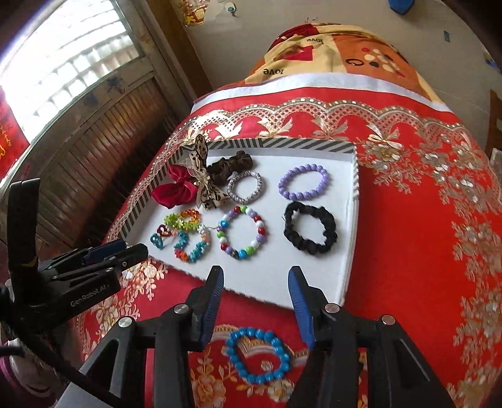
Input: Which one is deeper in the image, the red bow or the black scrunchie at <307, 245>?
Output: The red bow
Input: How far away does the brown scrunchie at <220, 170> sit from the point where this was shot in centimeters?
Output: Approximately 30.7 centimeters
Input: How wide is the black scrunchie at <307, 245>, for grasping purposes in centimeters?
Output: Approximately 5.9 centimeters
